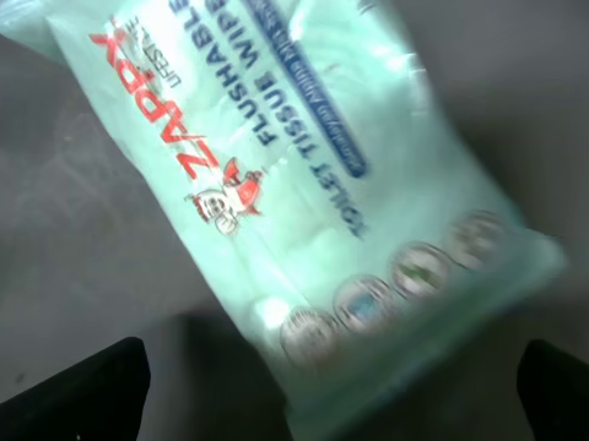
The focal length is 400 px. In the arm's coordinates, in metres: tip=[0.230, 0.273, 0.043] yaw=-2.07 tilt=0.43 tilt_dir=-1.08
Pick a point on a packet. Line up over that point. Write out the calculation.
Packet: at (365, 249)
Spot straight below the gripper: (323, 355)
Error right in the picture ≈ 0.009 m
Error up in the picture ≈ 0.028 m
Picture right, in the arm's axes = (cos(yaw), sin(yaw)) = (cos(-2.07), sin(-2.07)) = (-0.479, -0.878)
Picture up, in the arm's axes = (-sin(yaw), cos(yaw)) = (0.878, -0.479)
Move = error right × picture right + error up × picture up = 0.009 × (-0.479, -0.878) + 0.028 × (0.878, -0.479) = (0.020, -0.021) m
Target = tip + move = (0.230, 0.273) + (0.020, -0.021) = (0.250, 0.252) m
Length of the move = √(0.020² + (-0.021)²) = 0.029 m
Lined up to begin with (within 0.02 m)? 0.029 ≥ 0.02, so no
